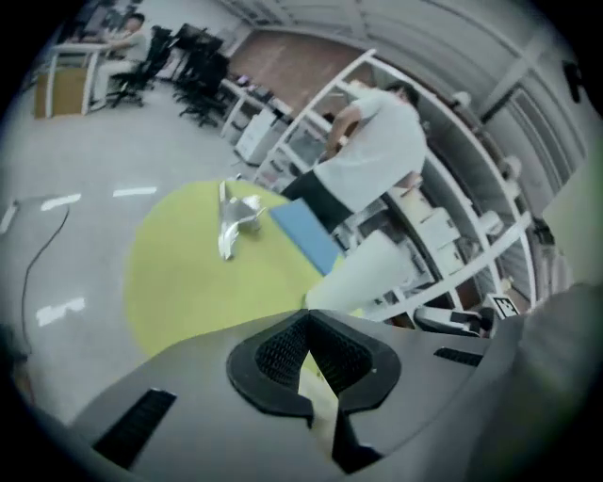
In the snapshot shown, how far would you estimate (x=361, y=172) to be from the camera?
2.062ft

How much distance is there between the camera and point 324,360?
0.272 feet

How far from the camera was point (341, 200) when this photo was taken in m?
0.727

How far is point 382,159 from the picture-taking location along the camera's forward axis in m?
0.586

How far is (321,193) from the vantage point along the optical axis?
70.0cm

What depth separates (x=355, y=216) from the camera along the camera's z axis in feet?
3.749

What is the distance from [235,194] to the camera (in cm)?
30.1

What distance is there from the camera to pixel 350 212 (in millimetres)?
763

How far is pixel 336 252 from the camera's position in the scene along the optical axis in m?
0.374
